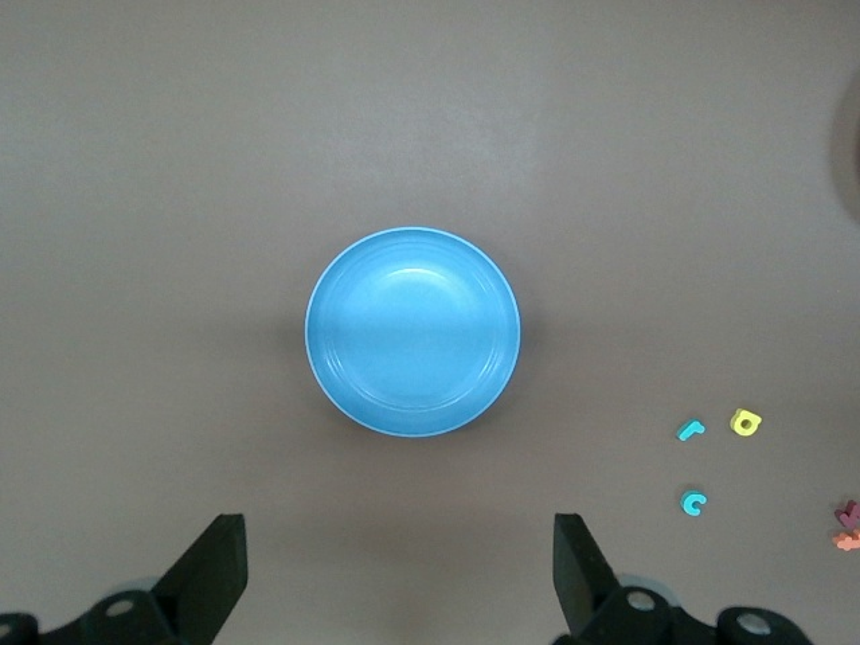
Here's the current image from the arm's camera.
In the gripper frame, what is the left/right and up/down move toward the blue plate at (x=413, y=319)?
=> 1.0 cm left / 4.2 cm up
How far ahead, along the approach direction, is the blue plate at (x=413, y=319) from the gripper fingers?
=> 33.7 cm
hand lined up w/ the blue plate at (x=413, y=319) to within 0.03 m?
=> nope
